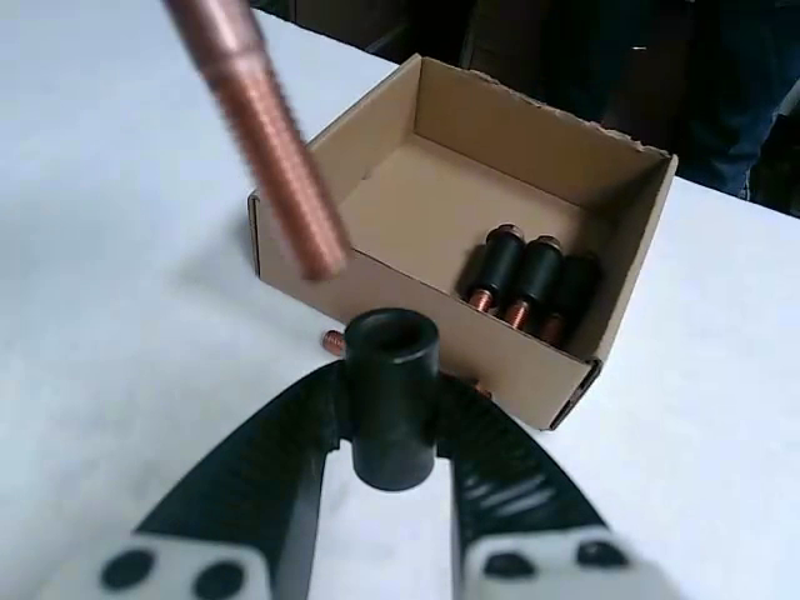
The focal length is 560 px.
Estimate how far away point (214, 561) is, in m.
0.07
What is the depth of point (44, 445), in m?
0.20
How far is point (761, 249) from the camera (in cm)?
33.9
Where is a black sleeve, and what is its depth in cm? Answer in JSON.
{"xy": [391, 389], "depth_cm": 11.5}
